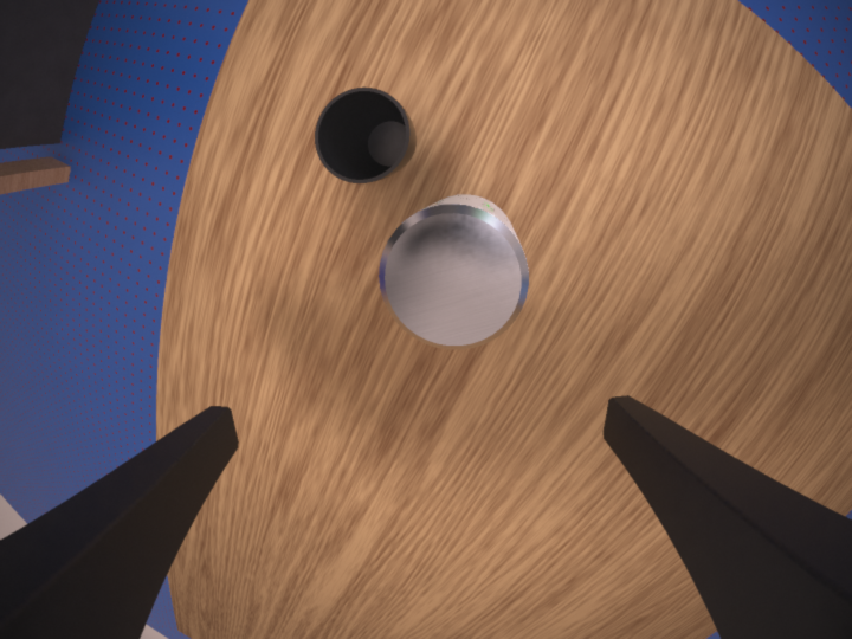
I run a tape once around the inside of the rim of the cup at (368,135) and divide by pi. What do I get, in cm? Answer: 5.1
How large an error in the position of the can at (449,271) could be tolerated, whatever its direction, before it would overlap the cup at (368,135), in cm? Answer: 2.7
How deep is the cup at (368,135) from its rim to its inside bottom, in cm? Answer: 7.1
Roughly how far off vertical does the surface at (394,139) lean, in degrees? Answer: 90
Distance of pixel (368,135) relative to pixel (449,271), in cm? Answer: 14.5
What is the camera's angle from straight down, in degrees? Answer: 22
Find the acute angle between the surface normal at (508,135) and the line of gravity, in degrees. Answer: 0
